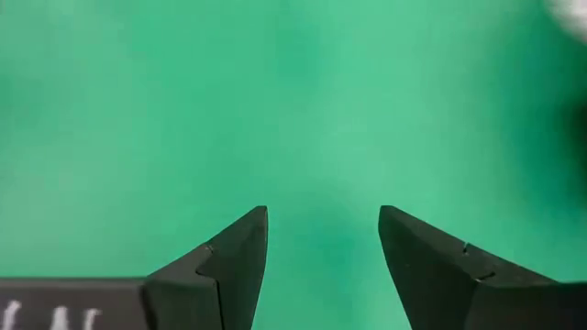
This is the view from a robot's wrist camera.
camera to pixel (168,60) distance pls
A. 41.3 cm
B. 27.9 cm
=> B
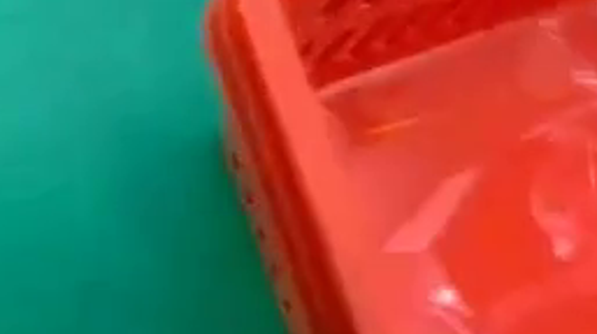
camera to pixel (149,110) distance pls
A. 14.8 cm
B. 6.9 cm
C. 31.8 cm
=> A
